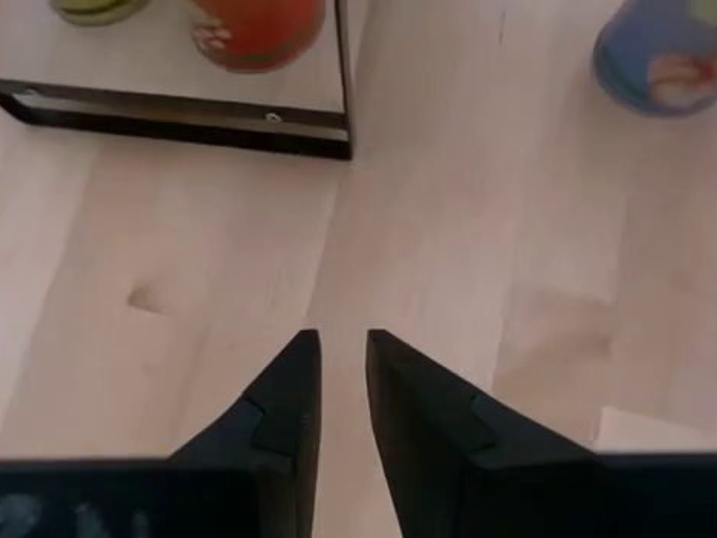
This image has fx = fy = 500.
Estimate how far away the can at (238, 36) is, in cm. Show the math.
True size ~ 5.6 cm
Endpoints: (193, 36), (317, 36)
Size in the image = 317 - 193 = 124 px
Distance = focal length * true size / size in the image = 500 * 5.6 / 124 = 22.6 cm
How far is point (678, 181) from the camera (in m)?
0.24
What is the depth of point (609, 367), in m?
0.22
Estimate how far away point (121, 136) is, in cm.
28.5
